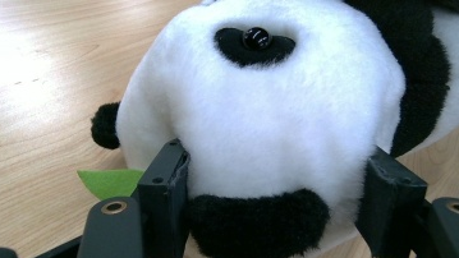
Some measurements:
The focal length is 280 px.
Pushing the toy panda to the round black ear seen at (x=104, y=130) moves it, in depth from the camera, farther
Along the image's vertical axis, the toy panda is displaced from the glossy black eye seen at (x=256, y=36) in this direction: down.
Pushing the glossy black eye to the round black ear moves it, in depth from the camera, farther
